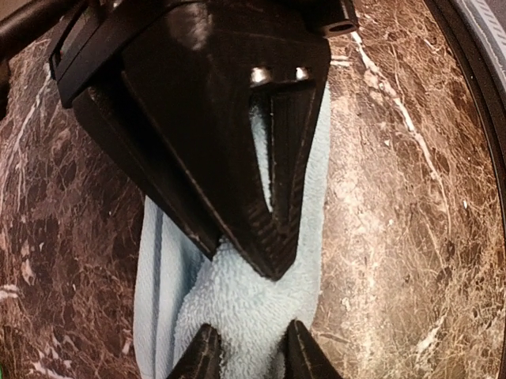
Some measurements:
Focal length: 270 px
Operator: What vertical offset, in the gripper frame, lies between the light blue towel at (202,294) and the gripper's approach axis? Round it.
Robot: up by 2 centimeters
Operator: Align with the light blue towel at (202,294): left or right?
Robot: left
